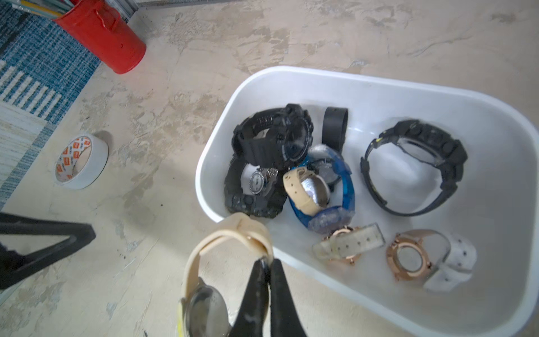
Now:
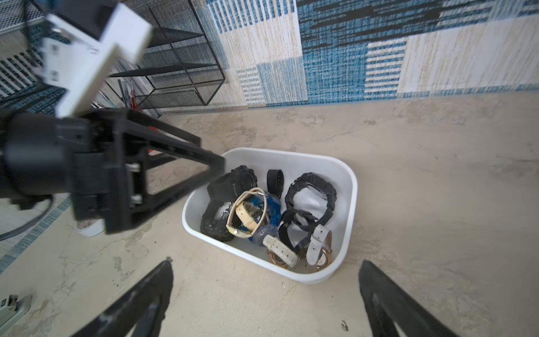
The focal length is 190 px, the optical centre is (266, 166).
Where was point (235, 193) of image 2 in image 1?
[283, 157]
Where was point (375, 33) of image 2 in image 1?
out of view
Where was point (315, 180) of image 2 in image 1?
[432, 138]
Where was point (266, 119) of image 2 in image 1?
[304, 13]
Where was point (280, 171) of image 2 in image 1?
[346, 111]
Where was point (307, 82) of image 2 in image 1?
out of view
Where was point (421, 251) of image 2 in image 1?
out of view
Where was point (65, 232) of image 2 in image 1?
[48, 181]
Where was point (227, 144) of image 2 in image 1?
[243, 58]
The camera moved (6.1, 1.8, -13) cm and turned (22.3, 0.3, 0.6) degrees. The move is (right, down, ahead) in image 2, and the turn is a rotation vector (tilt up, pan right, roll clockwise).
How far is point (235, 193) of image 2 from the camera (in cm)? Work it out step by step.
In image 1: (283, 157)
Lens distortion: small
Corrected for the turn = (283, 157) rotated by (-22.3, -0.3, -0.6) degrees = (283, 233)
Disparity in x = 283 - 235 = 48 px
Pixels from centre = 283 - 266 = 17 px
Depth = (focal length * move right - pixels from centre * move ahead) / disparity = (190 * 6.1 - 17 * (-13)) / 48 = (1159 - (-221)) / 48 = 1380 / 48 = 28.8 cm
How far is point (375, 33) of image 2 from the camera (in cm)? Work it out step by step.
In image 1: out of view, so can't triangulate
Estimated depth ≈ 38.9 cm
